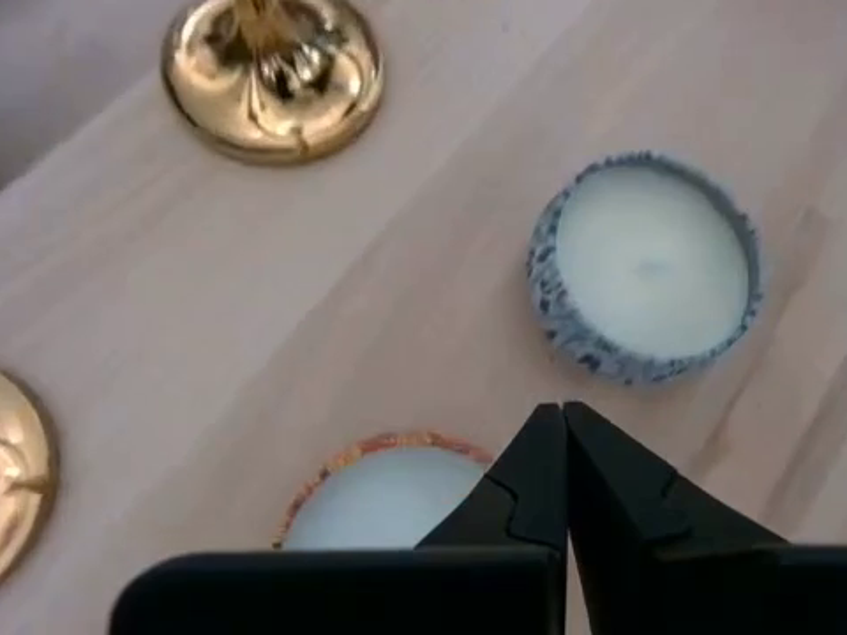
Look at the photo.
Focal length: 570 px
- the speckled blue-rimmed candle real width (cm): 5.9
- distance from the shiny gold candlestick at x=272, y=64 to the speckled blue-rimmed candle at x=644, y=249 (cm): 12.0
